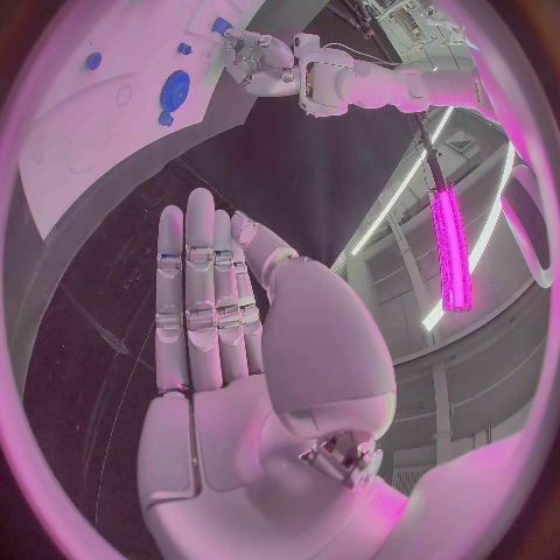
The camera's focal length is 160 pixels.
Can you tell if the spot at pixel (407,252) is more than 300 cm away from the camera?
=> nope
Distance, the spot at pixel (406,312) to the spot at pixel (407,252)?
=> about 71 cm
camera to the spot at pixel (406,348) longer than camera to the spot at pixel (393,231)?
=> nope
